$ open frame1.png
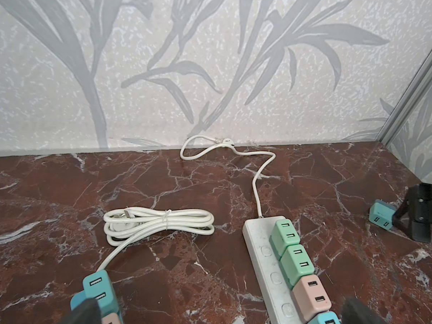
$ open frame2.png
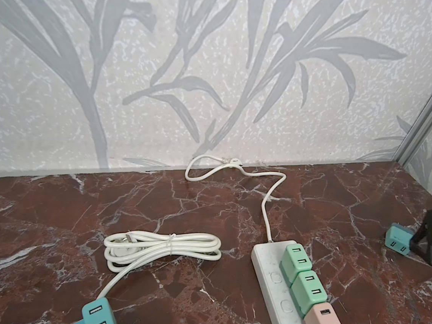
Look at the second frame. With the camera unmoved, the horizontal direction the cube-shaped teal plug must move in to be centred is left.
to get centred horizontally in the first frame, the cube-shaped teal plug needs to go left.
